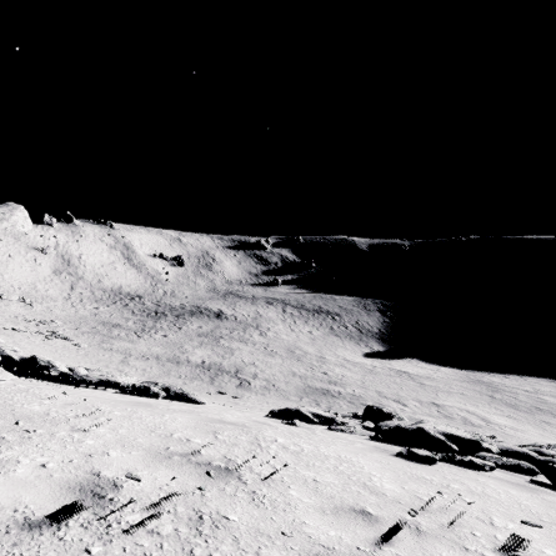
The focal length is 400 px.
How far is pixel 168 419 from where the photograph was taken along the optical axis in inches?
202

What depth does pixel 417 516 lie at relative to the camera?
3159 millimetres

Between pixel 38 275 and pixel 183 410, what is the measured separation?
256 feet

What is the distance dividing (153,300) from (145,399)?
72479 millimetres

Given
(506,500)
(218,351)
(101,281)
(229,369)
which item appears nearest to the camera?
(506,500)

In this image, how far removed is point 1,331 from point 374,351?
46741 millimetres

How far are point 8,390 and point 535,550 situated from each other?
6256 millimetres

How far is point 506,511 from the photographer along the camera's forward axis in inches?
141

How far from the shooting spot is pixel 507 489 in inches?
169

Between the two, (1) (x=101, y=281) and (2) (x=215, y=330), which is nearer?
(2) (x=215, y=330)

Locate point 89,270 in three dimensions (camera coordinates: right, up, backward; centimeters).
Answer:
(-3727, 66, -8297)

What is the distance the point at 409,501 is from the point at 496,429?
2794 cm

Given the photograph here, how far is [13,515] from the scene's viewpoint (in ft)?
7.88

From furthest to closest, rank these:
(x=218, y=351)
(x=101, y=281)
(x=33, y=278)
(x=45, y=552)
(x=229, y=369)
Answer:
(x=101, y=281)
(x=33, y=278)
(x=218, y=351)
(x=229, y=369)
(x=45, y=552)

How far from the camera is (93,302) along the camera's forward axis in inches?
2679

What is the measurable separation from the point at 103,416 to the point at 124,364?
3250cm

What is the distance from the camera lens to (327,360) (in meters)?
47.9

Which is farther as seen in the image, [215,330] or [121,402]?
[215,330]

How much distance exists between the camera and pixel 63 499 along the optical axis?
2.68 m

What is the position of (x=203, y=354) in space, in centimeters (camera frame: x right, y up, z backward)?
(-799, -862, -4331)

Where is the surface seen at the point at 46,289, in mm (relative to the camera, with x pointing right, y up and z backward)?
(-37923, -2558, -68940)

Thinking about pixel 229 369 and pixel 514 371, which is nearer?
pixel 229 369

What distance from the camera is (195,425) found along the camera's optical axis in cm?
503
